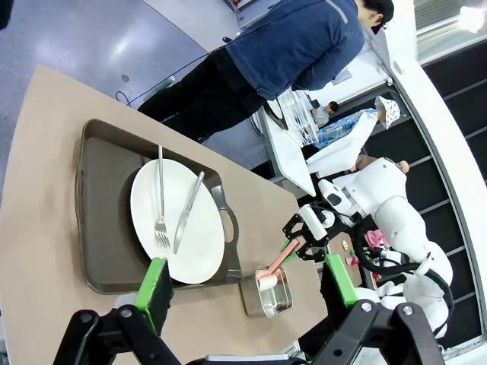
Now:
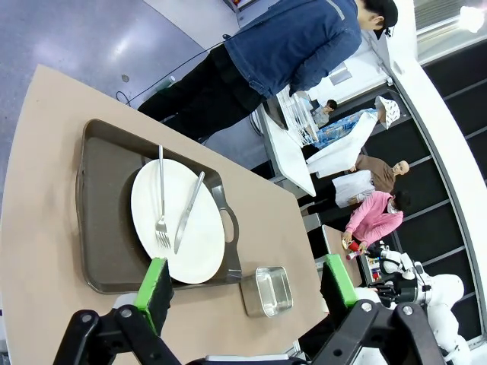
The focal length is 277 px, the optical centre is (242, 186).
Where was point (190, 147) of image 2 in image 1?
[190, 147]
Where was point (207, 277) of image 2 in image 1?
[206, 278]
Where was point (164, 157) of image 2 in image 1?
[164, 156]
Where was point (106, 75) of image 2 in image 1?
[106, 75]
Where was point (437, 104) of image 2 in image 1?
[437, 104]
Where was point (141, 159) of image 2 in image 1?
[141, 159]
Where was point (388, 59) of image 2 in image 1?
[388, 59]
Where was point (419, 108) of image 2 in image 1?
[419, 108]
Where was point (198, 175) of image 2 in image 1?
[197, 175]
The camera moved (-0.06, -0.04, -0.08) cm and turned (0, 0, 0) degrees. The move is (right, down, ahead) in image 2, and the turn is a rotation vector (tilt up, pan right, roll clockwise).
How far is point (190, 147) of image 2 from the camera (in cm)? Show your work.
Match in image 1: (190, 147)
Lens distortion: small
With the camera's turn undone = (190, 147) rotated by (0, 0, 0) degrees = (190, 147)
Parallax in x = 190 - 190 = 0 px, too small to triangulate
Depth by eye: about 69.0 cm
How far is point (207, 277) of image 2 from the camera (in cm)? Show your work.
Match in image 1: (206, 278)
Lens distortion: small
With the camera's turn undone = (206, 278) rotated by (0, 0, 0) degrees = (206, 278)
Parallax in x = 206 - 207 = -1 px, too small to triangulate
Depth by eye: about 51.8 cm
